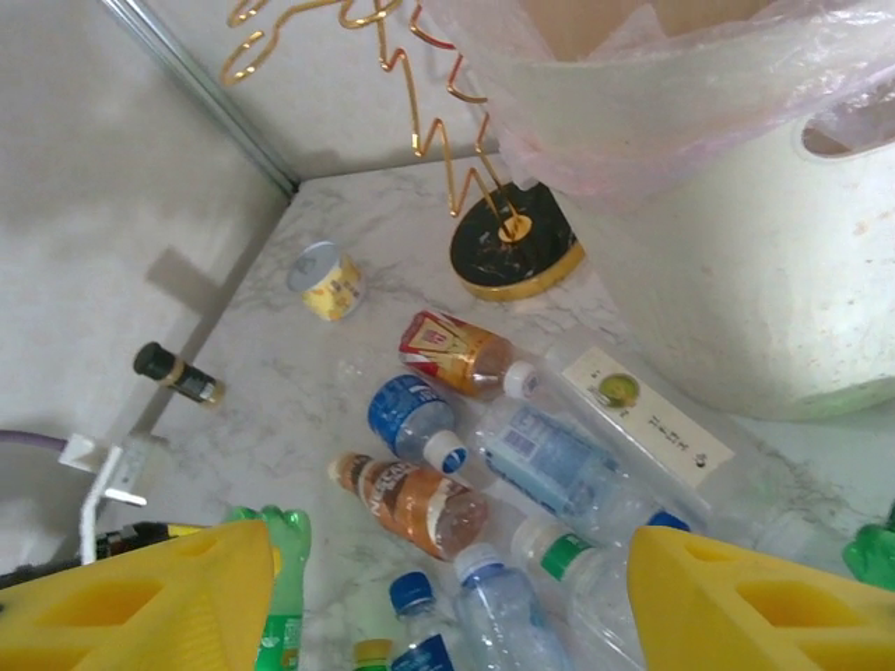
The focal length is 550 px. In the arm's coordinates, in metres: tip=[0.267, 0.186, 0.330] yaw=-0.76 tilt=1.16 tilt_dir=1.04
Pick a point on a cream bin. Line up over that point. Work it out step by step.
Cream bin: pixel (757, 278)
Going straight down, the gripper lands: below the image
Error right in the image ≈ 0.084 m
Error up in the image ≈ 0.143 m
Image right, in the arm's axes = (cos(yaw), sin(yaw)) = (cos(-0.76), sin(-0.76)) = (0.725, -0.689)
Image up, in the arm's axes = (-sin(yaw), cos(yaw)) = (0.689, 0.725)
Move = error right · image right + error up · image up = 0.084 · (0.725, -0.689) + 0.143 · (0.689, 0.725) = (0.159, 0.046) m
New position = tip + move = (0.267, 0.186) + (0.159, 0.046) = (0.426, 0.232) m
Distance to move = √(0.159² + 0.046²) = 0.166 m
Lined up before moving (within 0.02 m)? 0.166 ≥ 0.02, so no
